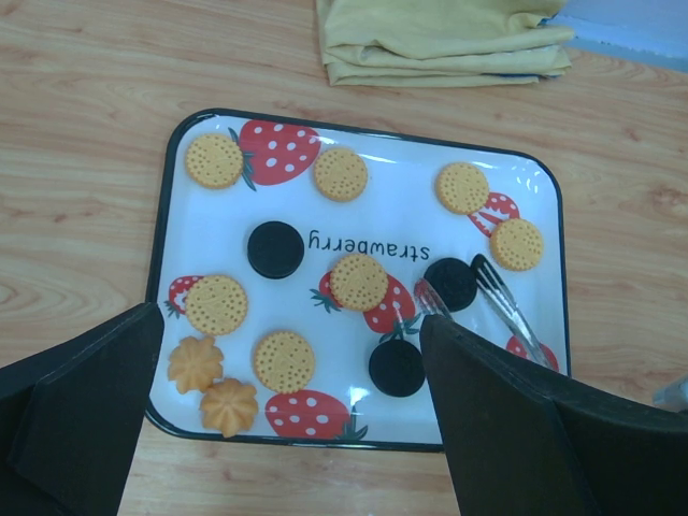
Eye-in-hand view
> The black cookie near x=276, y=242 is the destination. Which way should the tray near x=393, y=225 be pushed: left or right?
left
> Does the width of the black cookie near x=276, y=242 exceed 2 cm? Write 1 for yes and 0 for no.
1
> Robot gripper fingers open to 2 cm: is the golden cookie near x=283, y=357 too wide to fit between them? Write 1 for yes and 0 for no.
1
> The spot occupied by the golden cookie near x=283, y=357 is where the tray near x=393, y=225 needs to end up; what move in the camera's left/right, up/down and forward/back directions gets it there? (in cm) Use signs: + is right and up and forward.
[-9.6, -10.7, -4.2]
